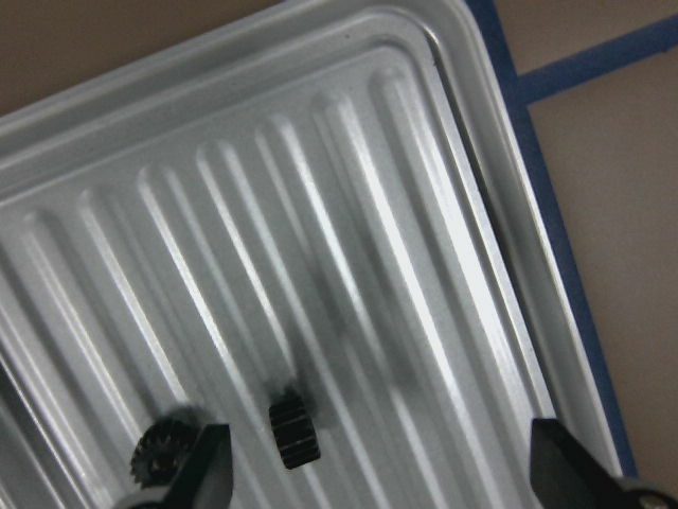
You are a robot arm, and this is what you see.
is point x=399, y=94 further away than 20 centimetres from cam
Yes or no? No
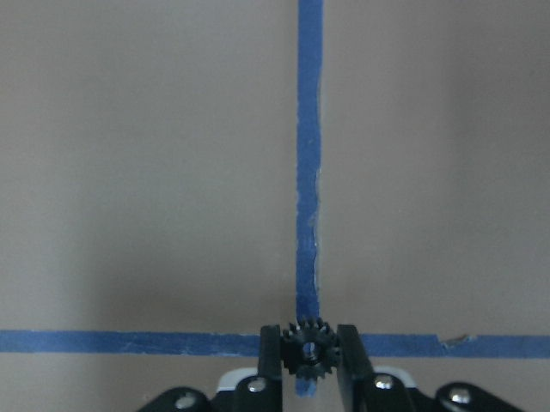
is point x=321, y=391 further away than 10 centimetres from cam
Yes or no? Yes
